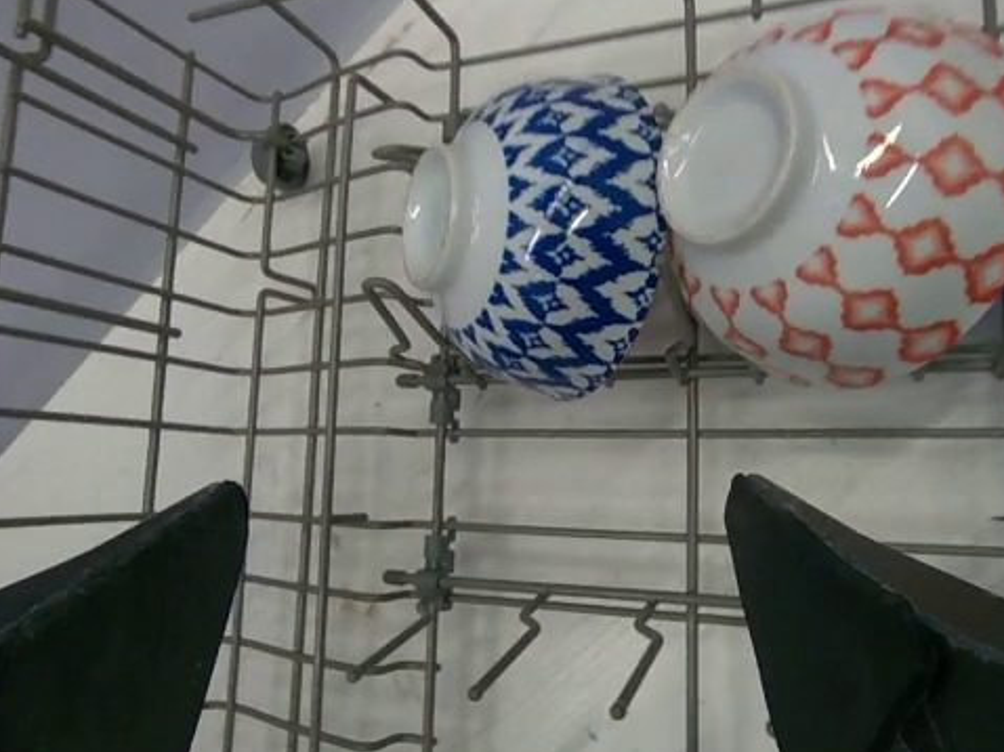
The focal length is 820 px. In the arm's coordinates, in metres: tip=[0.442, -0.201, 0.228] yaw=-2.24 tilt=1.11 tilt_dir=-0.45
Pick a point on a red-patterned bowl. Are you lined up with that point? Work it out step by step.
Red-patterned bowl: at (847, 198)
Going straight down, the gripper lands at: (705, 510)
Error right in the picture ≈ 0.064 m
Error up in the picture ≈ 0.071 m
Picture right, in the arm's axes = (cos(yaw), sin(yaw)) = (cos(-2.24), sin(-2.24)) = (-0.620, -0.784)
Picture up, in the arm's axes = (-sin(yaw), cos(yaw)) = (0.784, -0.620)
Move = error right · picture right + error up · picture up = 0.064 · (-0.620, -0.784) + 0.071 · (0.784, -0.620) = (0.016, -0.094) m
New position = tip + move = (0.442, -0.201) + (0.016, -0.094) = (0.458, -0.295) m
Length of the move = √(0.016² + (-0.094)²) = 0.095 m
Lined up (within 0.02 m)? 0.095 ≥ 0.02, so no
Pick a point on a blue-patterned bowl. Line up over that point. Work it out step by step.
Blue-patterned bowl: at (542, 230)
Going straight down, the gripper lands at: (705, 510)
Error right in the picture ≈ -0.020 m
Error up in the picture ≈ 0.079 m
Picture right, in the arm's axes = (cos(yaw), sin(yaw)) = (cos(-2.24), sin(-2.24)) = (-0.620, -0.784)
Picture up, in the arm's axes = (-sin(yaw), cos(yaw)) = (0.784, -0.620)
Move = error right · picture right + error up · picture up = -0.020 · (-0.620, -0.784) + 0.079 · (0.784, -0.620) = (0.074, -0.033) m
New position = tip + move = (0.442, -0.201) + (0.074, -0.033) = (0.516, -0.234) m
Length of the move = √(0.074² + (-0.033)²) = 0.081 m
Lined up before moving (within 0.02 m)? 0.081 ≥ 0.02, so no
